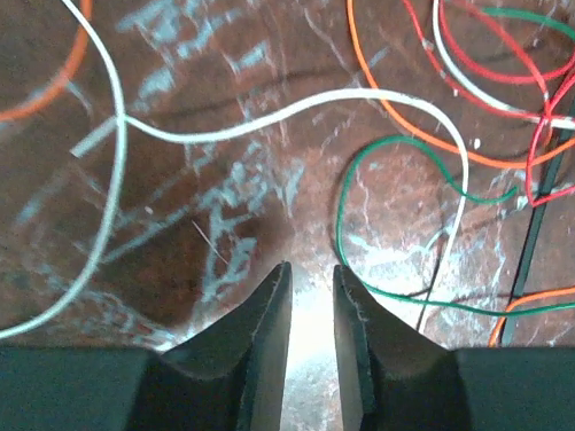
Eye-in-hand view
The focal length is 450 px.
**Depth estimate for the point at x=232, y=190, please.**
165 millimeters

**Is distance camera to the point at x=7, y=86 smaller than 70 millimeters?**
Nope

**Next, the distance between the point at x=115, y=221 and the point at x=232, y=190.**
41 millimeters

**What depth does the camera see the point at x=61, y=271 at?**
153 millimeters

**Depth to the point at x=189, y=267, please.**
164 millimeters

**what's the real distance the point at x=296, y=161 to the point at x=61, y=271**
90 millimeters

